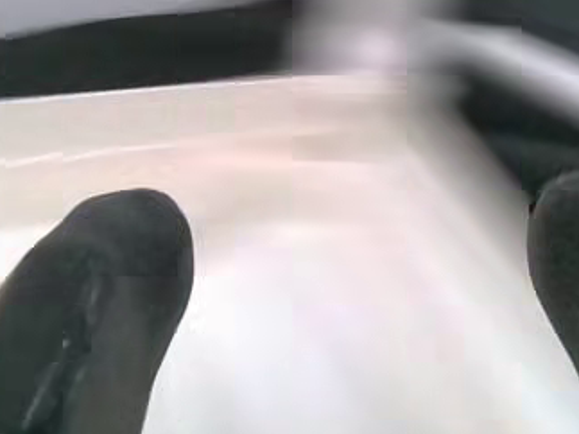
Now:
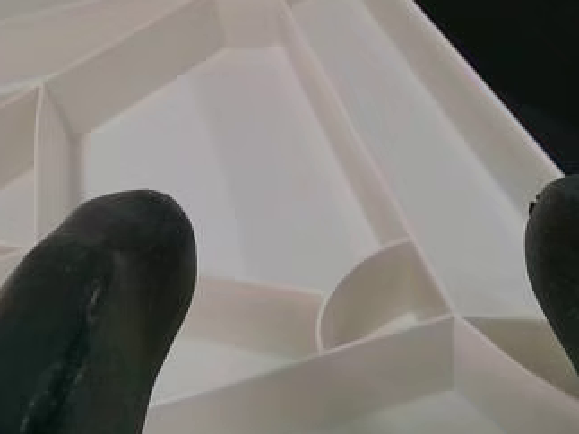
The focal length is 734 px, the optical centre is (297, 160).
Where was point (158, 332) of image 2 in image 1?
on the gripper
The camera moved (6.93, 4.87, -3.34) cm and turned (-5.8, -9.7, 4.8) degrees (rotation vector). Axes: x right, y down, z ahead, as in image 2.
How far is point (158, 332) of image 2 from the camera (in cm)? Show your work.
Same point in image 1: it moves with the camera, so can't triangulate
Depth by eye ≈ 9.4 cm
